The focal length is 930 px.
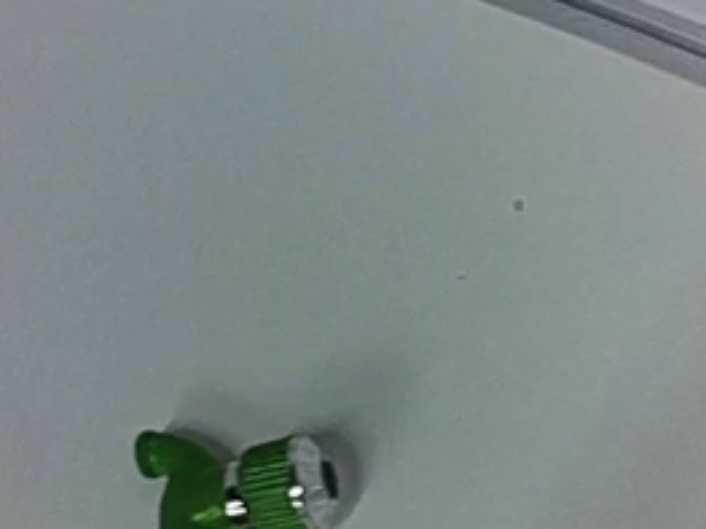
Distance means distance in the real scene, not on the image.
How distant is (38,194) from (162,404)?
15.6cm

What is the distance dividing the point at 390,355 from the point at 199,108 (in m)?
0.18

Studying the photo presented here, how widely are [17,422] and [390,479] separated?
0.606ft

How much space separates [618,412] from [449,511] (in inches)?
3.03

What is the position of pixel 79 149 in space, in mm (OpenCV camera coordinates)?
(-151, -63, 495)

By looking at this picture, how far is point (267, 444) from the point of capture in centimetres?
35.7

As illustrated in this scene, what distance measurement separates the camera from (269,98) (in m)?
0.47

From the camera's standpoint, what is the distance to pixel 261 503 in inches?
13.45

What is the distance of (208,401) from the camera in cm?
39.9

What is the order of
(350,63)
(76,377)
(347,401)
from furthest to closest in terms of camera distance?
(350,63)
(76,377)
(347,401)

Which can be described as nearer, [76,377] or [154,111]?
[76,377]

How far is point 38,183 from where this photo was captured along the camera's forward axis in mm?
490

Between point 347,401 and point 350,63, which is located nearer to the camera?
point 347,401

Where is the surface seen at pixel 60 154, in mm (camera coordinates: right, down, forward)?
(-163, -61, 497)

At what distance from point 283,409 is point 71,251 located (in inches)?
5.99

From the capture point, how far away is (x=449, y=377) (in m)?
0.38

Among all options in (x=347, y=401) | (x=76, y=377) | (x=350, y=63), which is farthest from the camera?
(x=350, y=63)

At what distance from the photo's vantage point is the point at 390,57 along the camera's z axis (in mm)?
468

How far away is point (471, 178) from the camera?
0.42 m

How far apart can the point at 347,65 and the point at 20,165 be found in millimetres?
194

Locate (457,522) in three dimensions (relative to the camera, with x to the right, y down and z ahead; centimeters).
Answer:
(4.0, 9.9, 34.5)

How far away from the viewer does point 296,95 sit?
1.549 ft
